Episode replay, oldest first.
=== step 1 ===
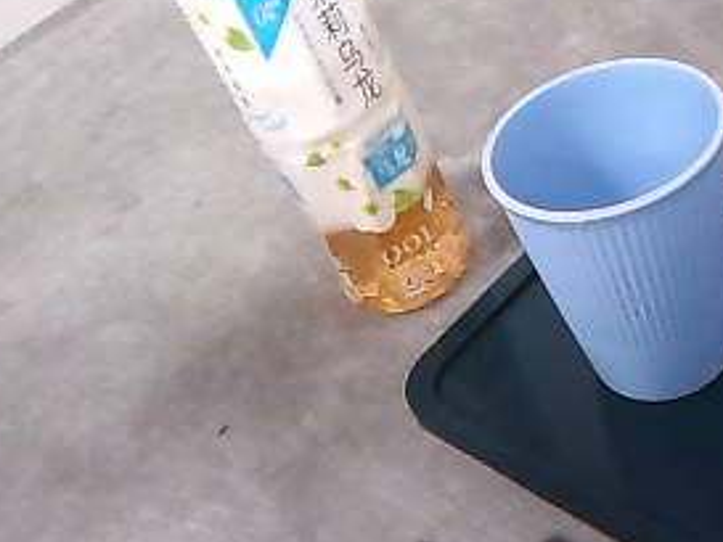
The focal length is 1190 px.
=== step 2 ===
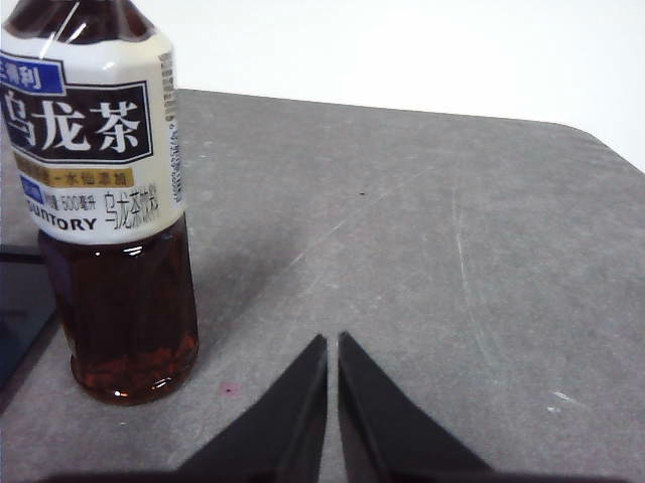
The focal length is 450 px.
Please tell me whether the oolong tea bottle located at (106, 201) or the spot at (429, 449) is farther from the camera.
The oolong tea bottle located at (106, 201)

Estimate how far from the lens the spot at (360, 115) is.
63.6 cm

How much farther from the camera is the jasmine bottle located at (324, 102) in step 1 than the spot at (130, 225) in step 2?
26.5 cm

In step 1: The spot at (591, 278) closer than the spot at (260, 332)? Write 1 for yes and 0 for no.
1

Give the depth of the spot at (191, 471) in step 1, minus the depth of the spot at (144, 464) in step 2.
29.8 cm

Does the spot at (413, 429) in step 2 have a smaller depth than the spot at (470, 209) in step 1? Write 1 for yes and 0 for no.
1

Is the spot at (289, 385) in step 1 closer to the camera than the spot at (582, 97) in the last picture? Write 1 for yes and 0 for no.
1

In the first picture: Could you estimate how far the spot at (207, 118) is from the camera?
70.7 cm

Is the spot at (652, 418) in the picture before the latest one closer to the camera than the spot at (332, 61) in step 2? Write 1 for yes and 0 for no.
1

